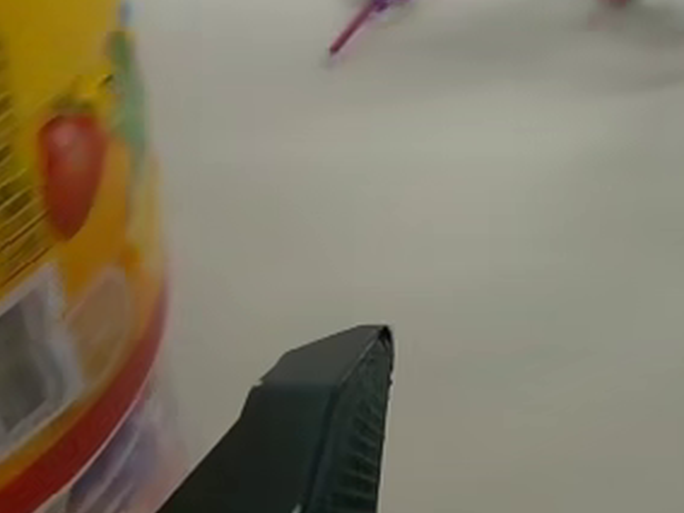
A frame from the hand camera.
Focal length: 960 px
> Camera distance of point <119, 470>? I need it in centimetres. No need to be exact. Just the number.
14
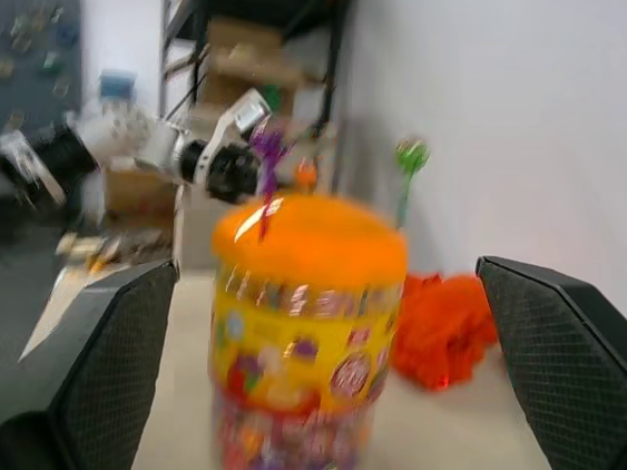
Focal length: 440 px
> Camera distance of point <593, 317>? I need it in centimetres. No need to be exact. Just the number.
7
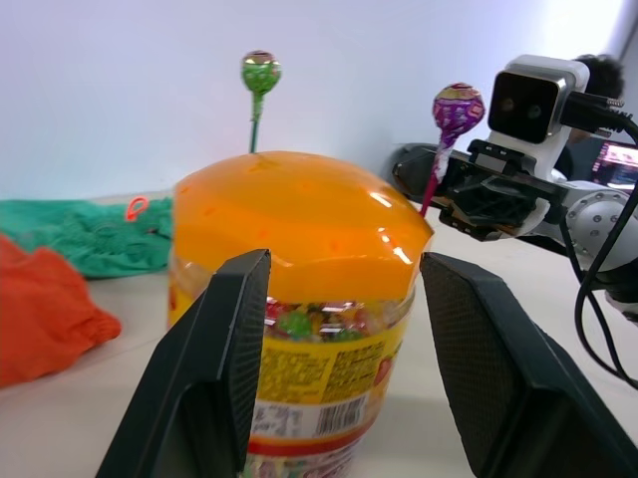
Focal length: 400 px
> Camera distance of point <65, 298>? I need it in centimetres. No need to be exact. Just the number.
31
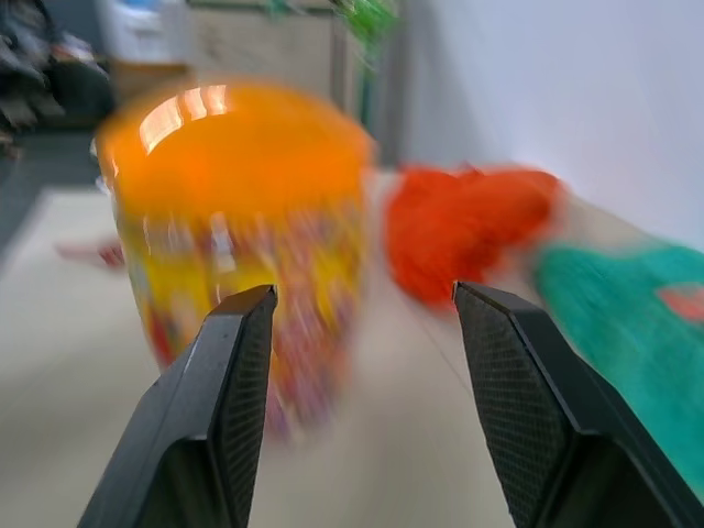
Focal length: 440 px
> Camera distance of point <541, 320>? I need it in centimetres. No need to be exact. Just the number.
8
